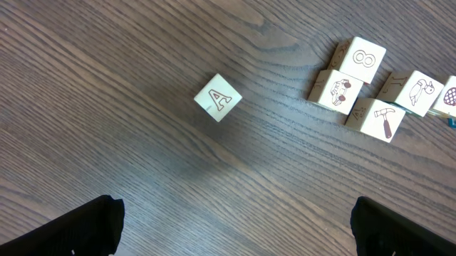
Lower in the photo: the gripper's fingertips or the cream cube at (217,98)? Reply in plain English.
The gripper's fingertips are lower in the photo.
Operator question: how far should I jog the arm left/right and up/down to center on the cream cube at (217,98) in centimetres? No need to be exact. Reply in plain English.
That's 1 cm to the left and 1 cm up.
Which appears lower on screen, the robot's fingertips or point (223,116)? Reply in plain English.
The robot's fingertips are lower in the picture.
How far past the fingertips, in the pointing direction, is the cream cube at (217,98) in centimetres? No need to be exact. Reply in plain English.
11 cm ahead.
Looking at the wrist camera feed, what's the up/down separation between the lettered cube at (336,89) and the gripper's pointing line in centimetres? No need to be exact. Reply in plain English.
2 cm up in the tool frame.
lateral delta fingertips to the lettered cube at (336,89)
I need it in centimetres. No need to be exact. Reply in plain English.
For the lettered cube at (336,89): 9 cm to the right.
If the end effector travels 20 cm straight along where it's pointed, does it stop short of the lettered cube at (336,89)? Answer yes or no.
No.
